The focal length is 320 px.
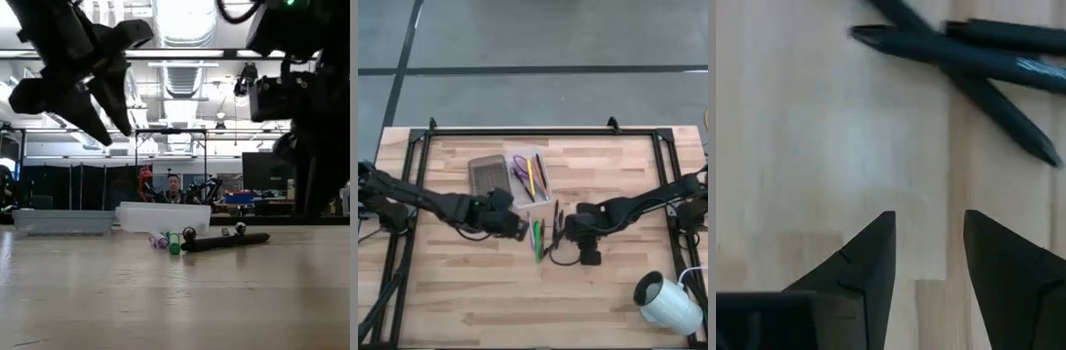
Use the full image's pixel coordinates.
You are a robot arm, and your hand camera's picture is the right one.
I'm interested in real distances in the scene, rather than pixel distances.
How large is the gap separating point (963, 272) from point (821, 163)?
78 mm

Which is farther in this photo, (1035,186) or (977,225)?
(1035,186)

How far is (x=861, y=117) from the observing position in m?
0.14

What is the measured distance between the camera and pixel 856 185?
138mm

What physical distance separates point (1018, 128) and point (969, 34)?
0.139 feet

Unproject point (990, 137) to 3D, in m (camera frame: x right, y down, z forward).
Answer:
(0.042, -0.016, 0.133)

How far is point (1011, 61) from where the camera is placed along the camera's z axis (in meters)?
0.12

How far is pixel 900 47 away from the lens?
0.12m

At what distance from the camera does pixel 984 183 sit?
134 millimetres

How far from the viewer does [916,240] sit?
13.7cm

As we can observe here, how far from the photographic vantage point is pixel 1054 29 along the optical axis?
0.12 meters

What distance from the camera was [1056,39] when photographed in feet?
0.40

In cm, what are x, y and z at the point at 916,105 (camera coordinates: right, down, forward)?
(1.1, -3.0, 13.4)

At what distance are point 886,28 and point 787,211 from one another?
0.286 feet

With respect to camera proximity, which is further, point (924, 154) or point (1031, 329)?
point (924, 154)

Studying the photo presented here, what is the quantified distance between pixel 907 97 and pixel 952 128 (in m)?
0.02

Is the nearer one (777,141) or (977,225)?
(977,225)
